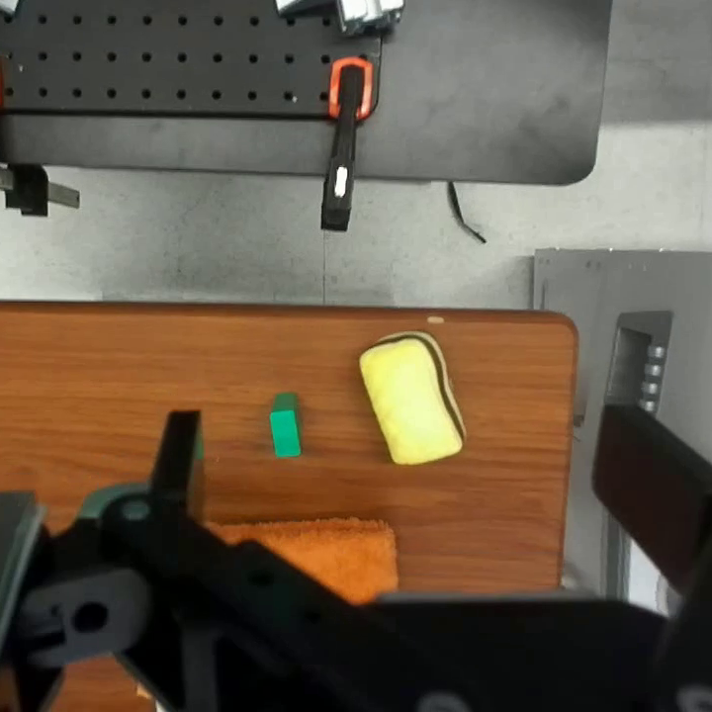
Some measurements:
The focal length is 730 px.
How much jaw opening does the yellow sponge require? 4.9 centimeters
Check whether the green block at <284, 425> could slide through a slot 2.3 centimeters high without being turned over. no
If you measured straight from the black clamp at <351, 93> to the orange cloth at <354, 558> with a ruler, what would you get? 30.9 centimeters
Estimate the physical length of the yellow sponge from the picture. 8.1 centimeters
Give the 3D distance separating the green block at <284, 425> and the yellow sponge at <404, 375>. 8.1 centimeters
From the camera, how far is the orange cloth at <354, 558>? 47.1 centimeters
